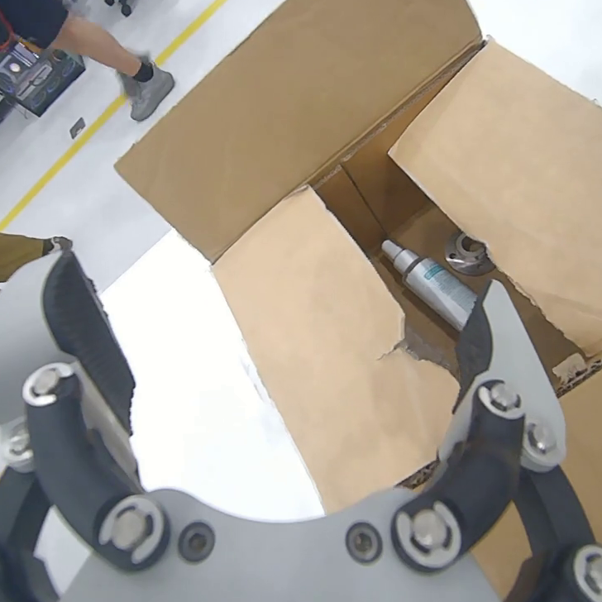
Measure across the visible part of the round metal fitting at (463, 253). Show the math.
Actual size ≈ 5.1 cm
Edge pixels: (447, 244), (491, 270)
Apparent size = √((491 - 447)² + (270 - 244)²) = 51 px
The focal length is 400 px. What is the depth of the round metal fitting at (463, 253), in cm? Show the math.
Distance from the camera = focal length · actual size / apparent size = 400 · 5.1 / 51 = 40.0 cm
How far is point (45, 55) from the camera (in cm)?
239.5
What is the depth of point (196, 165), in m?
0.336
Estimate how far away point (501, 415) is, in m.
0.078
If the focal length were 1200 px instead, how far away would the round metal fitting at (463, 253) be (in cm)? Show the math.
Distance from the camera = focal length · actual size / apparent size = 1200 · 5.1 / 51 = 120.0 cm
